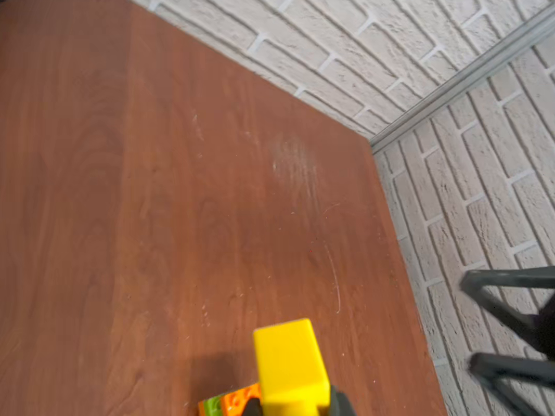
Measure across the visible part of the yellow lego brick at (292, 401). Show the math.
True size: about 1.4 cm
Edges: (261, 406), (329, 397)
Size in pixels = sqrt((329 - 261)^2 + (406 - 397)^2) = 69 px
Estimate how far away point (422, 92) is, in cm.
81.4
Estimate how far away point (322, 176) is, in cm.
69.1
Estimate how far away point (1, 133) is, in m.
0.334
